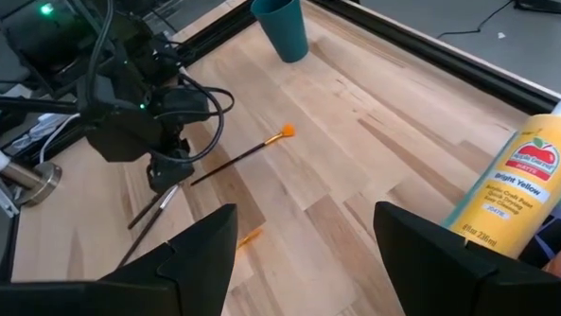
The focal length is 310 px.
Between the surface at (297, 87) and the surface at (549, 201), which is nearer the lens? surface at (549, 201)
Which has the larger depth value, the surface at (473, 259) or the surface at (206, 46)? surface at (206, 46)
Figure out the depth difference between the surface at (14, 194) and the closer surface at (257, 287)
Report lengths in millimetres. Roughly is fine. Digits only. 256
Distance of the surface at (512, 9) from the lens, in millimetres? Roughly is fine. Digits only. 1608
